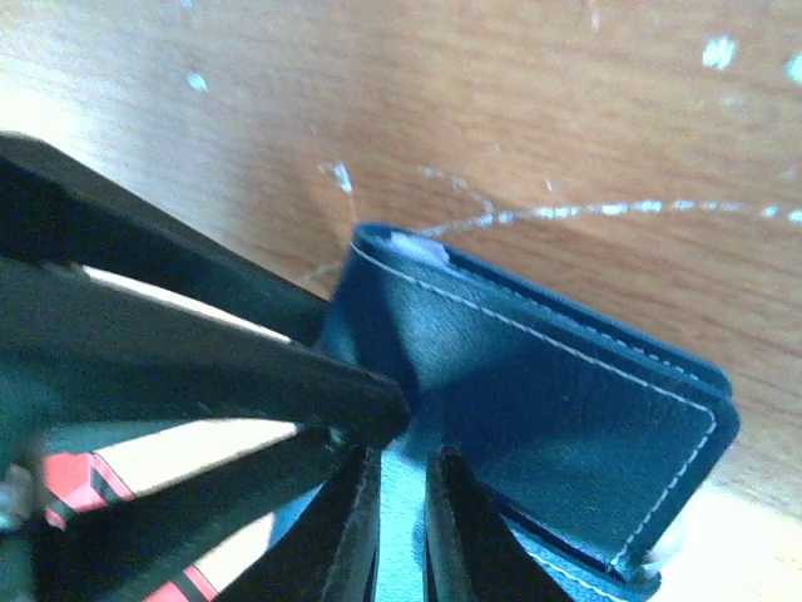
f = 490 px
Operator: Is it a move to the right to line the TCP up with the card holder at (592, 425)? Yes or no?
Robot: Yes.
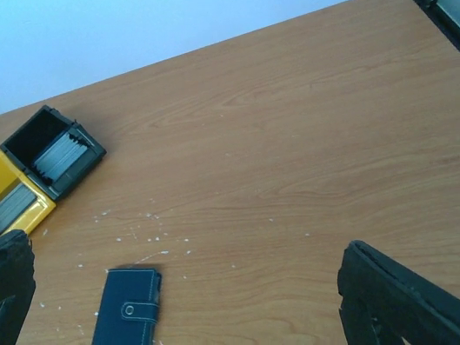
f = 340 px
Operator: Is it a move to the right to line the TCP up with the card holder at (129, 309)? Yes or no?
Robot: No.
